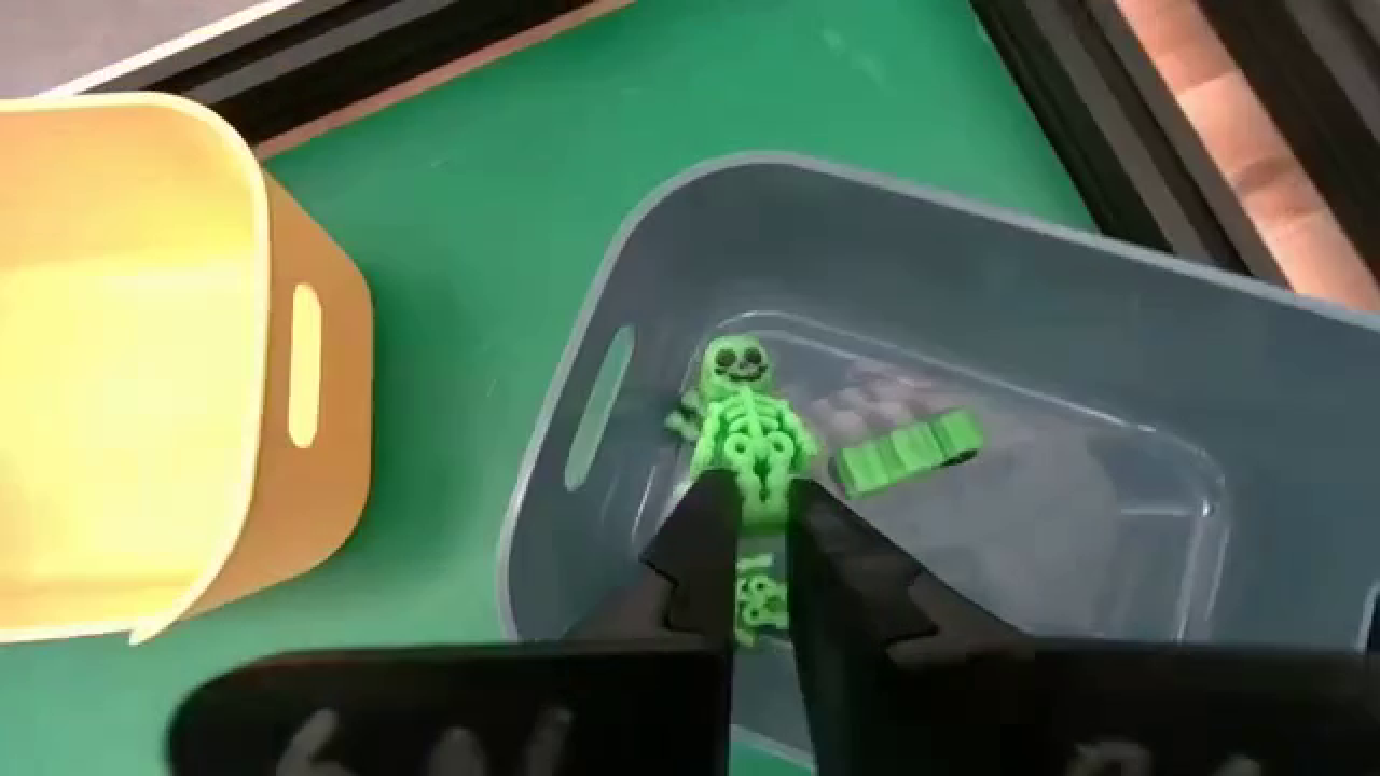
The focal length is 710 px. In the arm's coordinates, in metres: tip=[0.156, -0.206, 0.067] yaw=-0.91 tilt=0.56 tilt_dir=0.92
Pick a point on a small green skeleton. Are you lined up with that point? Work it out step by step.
Small green skeleton: at (749, 453)
Going straight down, the gripper lands at: (782, 512)
Offset right in the image ≈ -0.003 m
Offset up in the image ≈ 0.010 m
Image right, in the arm's axes = (cos(yaw), sin(yaw)) = (cos(-0.91), sin(-0.91)) = (0.614, -0.790)
Image up, in the arm's axes = (-sin(yaw), cos(yaw)) = (0.790, 0.614)
Move = offset right · image right + offset up · image up = -0.003 · (0.614, -0.790) + 0.010 · (0.790, 0.614) = (0.006, 0.009) m
Target = tip + move = (0.156, -0.206) + (0.006, 0.009) = (0.162, -0.197) m
Distance to move = √(0.006² + 0.009²) = 0.011 m
Lined up (within 0.02 m)? 0.011 < 0.02, so yes
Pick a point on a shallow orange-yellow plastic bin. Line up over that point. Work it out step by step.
Shallow orange-yellow plastic bin: at (188, 320)
Going straight down, the gripper lands at: (782, 512)
Offset right in the image ≈ -0.161 m
Offset up in the image ≈ 0.052 m
Image right, in the arm's axes = (cos(yaw), sin(yaw)) = (cos(-0.91), sin(-0.91)) = (0.614, -0.790)
Image up, in the arm's axes = (-sin(yaw), cos(yaw)) = (0.790, 0.614)
Move = offset right · image right + offset up · image up = -0.161 · (0.614, -0.790) + 0.052 · (0.790, 0.614) = (-0.058, 0.159) m
Target = tip + move = (0.156, -0.206) + (-0.058, 0.159) = (0.098, -0.047) m
Distance to move = √((-0.058)² + 0.159²) = 0.169 m
Lined up already (within 0.02 m)? 0.169 ≥ 0.02, so no
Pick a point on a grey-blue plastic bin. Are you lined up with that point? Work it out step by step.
Grey-blue plastic bin: at (1156, 514)
Going straight down, the gripper lands at: (782, 512)
Offset right in the image ≈ 0.093 m
Offset up in the image ≈ 0.000 m
Image right, in the arm's axes = (cos(yaw), sin(yaw)) = (cos(-0.91), sin(-0.91)) = (0.614, -0.790)
Image up, in the arm's axes = (-sin(yaw), cos(yaw)) = (0.790, 0.614)
Move = offset right · image right + offset up · image up = 0.093 · (0.614, -0.790) + 0.000 · (0.790, 0.614) = (0.057, -0.073) m
Target = tip + move = (0.156, -0.206) + (0.057, -0.073) = (0.213, -0.279) m
Distance to move = √(0.057² + (-0.073)²) = 0.093 m
Lined up (within 0.02 m)? 0.093 ≥ 0.02, so no
